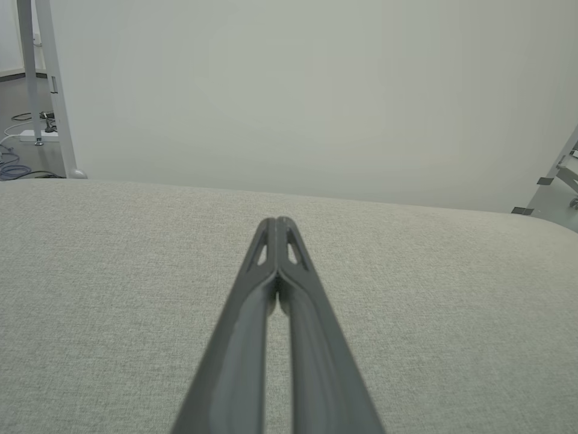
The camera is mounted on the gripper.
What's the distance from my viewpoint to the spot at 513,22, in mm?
587 mm.
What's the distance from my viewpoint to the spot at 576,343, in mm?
307 mm.
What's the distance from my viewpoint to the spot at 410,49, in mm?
597 mm.
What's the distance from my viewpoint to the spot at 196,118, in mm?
631 mm.
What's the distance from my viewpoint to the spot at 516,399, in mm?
241 mm.
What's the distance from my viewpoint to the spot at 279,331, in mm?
249 mm.
